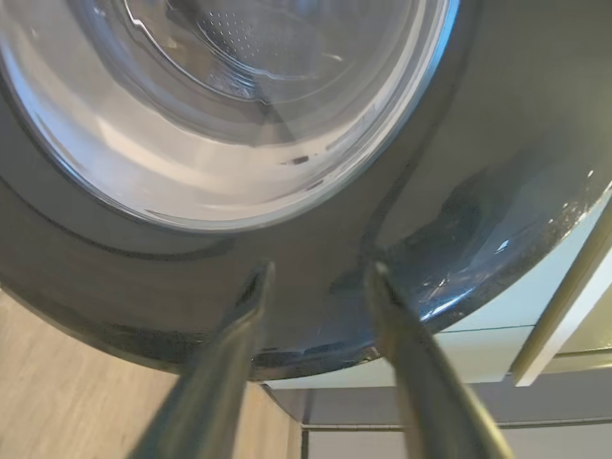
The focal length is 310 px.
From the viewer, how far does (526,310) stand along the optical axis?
58.3cm

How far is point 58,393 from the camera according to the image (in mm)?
540

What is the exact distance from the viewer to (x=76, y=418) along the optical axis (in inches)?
22.11

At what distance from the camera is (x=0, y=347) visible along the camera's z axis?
0.47 m

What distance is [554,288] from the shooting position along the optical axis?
51.9 cm

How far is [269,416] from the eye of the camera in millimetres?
1320

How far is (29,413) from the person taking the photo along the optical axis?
0.49 m

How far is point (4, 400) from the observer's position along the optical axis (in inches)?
18.08
